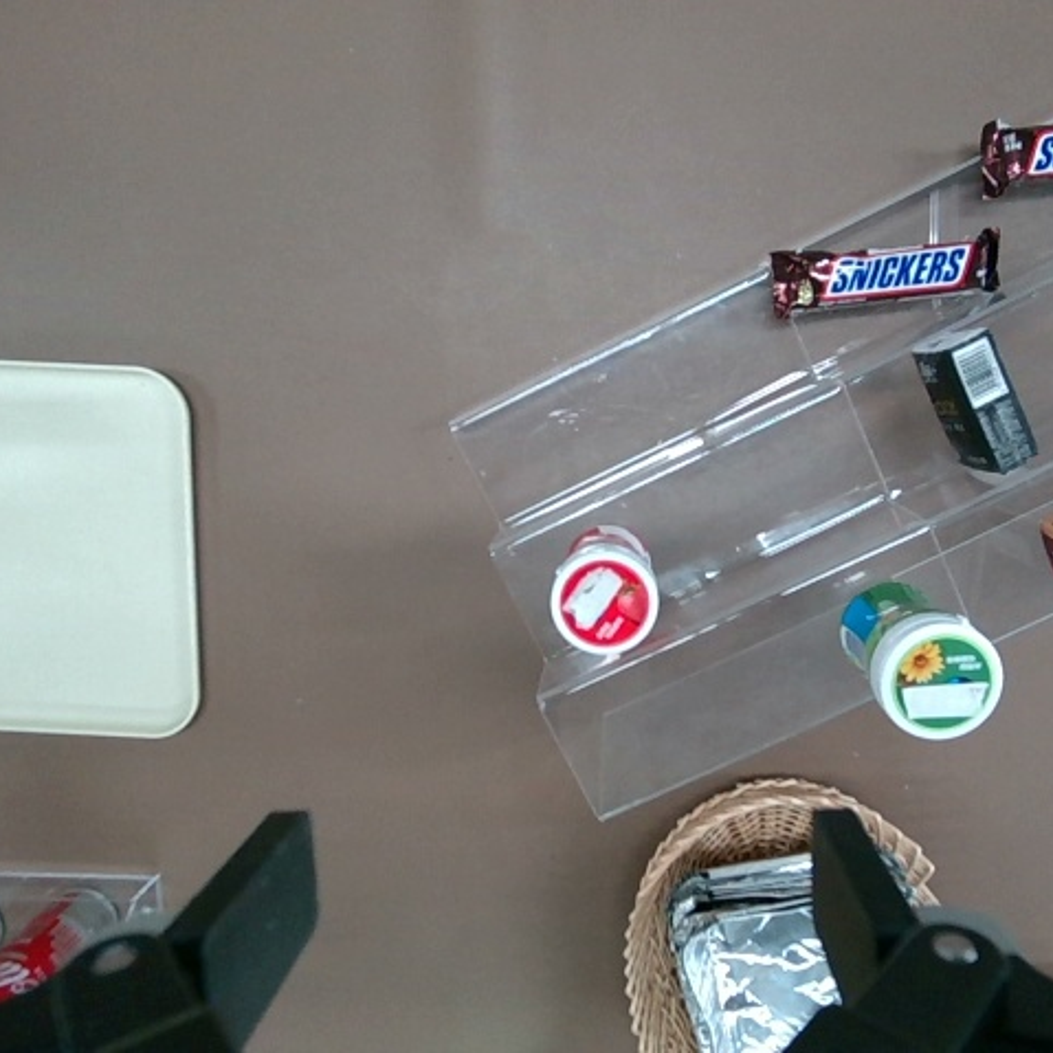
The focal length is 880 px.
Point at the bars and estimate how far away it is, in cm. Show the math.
Pixel: (884, 273)
Endpoints: (773, 286), (994, 263)
Size in pixels = √((994 − 773)² + (286 − 263)²) = 222 px
Physical size ≈ 12.0 cm
Depth = focal length × physical size / size in pixels = 880 × 12.0 / 222 = 47.6 cm
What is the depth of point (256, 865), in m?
0.121
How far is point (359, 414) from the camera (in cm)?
56.3
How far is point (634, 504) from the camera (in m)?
0.565
